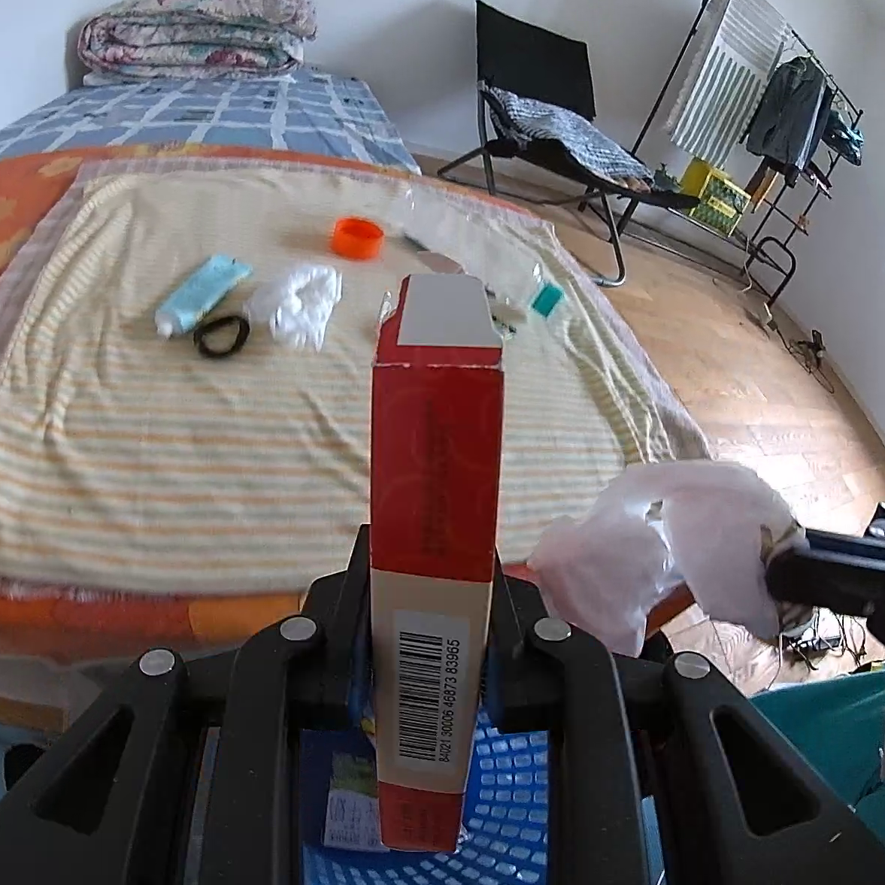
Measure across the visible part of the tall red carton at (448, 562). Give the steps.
Actual span ~ 2.1 cm
Edges: (370, 559), (494, 565)
Apparent span = sqrt((494 - 370)**2 + (565 - 559)**2) = 124 px
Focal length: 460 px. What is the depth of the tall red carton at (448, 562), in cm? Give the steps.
Depth = focal length * actual span / apparent span = 460 * 2.1 / 124 = 7.8 cm
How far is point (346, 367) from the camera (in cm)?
30.6
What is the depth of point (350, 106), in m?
0.981
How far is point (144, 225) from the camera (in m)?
0.342
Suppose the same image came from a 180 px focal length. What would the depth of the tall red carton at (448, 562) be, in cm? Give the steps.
Depth = focal length * actual span / apparent span = 180 * 2.1 / 124 = 3.0 cm
